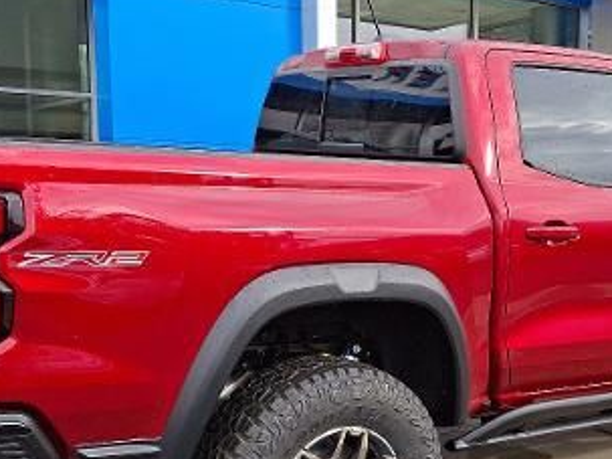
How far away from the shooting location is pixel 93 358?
8.31 feet

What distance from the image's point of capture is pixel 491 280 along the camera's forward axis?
10.5 ft

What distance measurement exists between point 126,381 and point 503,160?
151cm

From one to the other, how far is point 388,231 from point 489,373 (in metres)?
0.69

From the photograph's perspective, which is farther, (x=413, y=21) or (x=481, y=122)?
(x=413, y=21)

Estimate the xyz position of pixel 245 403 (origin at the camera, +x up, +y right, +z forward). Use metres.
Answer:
(-0.50, -0.17, 2.81)

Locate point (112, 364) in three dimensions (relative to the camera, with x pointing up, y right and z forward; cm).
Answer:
(-35, -50, 256)

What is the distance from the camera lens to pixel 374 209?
9.80 ft

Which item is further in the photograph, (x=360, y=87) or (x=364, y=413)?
(x=360, y=87)

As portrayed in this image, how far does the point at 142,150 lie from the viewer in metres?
2.69

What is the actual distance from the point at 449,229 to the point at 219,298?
830mm

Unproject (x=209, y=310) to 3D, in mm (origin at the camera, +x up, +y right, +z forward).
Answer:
(-220, -260, 2672)

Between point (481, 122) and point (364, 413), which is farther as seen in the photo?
point (481, 122)

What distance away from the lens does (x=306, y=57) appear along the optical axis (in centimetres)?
434

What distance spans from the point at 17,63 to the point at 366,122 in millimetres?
8960

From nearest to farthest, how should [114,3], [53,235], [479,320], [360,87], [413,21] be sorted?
[53,235] < [479,320] < [360,87] < [114,3] < [413,21]

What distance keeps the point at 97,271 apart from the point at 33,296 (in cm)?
16

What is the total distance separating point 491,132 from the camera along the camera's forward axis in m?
3.36

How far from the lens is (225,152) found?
2.91 meters

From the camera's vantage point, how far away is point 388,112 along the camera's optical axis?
377 centimetres

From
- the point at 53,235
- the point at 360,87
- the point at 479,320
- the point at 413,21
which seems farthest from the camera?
the point at 413,21

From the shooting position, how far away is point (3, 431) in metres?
2.45

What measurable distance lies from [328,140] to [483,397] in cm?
133
